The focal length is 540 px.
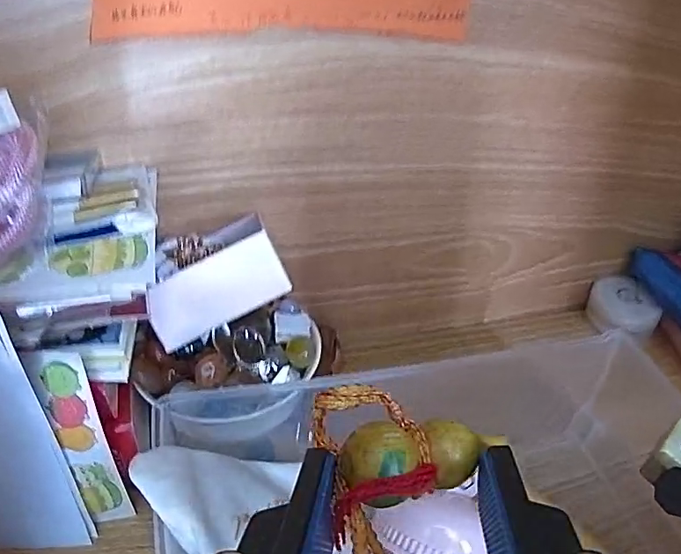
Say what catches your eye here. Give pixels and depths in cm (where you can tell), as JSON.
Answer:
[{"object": "clear plastic bin", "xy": [597, 375]}, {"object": "small green-yellow gourd charm", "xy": [413, 452], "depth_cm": 10.8}]

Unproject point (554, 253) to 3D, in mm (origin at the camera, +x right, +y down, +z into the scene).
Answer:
(167, -21, 401)

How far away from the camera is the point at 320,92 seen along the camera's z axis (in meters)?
0.294

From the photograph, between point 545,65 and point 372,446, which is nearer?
point 372,446

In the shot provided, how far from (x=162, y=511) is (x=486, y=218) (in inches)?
11.19

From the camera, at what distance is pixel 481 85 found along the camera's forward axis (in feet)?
1.031

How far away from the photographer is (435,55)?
297mm

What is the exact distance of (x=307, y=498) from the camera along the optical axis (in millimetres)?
90

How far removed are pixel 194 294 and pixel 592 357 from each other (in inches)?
8.67

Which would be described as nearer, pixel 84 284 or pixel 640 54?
pixel 84 284

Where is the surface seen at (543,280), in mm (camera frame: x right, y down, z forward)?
(161, 1, 411)

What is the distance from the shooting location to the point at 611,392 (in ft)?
0.955

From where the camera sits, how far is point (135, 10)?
241 mm

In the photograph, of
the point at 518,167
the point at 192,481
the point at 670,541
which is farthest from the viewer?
the point at 518,167

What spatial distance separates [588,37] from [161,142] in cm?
27.5

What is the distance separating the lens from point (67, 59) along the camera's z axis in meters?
0.243

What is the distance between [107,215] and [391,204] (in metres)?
0.180

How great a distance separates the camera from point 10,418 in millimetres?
195
